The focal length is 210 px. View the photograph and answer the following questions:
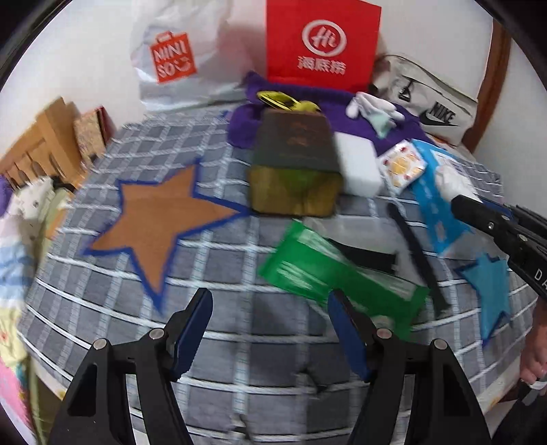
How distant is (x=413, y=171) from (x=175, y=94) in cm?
42.8

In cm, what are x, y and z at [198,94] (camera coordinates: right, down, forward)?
(-13.9, -27.5, 31.9)

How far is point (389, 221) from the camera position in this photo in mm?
206

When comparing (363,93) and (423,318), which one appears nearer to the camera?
(423,318)

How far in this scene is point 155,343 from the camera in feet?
0.215

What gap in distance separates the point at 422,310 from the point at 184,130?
1.333 ft

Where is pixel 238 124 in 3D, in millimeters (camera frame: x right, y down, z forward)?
(-41, -147, 242)

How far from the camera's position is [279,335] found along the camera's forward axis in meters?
0.143

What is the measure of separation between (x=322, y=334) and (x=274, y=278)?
5.7 centimetres

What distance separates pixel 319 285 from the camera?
14.6 centimetres

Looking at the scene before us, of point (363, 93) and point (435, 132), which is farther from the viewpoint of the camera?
point (435, 132)

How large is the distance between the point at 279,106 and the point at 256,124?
0.295ft

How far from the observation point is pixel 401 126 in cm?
33.3

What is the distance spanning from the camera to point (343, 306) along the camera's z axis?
9.6cm

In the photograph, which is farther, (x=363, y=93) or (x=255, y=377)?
(x=363, y=93)

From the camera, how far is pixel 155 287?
0.519 feet

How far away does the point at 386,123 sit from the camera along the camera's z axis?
296mm

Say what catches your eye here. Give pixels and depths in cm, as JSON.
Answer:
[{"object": "checked counter", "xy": [239, 346], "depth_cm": 13.8}, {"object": "dark tin", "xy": [296, 164], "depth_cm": 15.5}, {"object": "green tissue pack", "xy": [338, 270], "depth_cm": 14.6}]
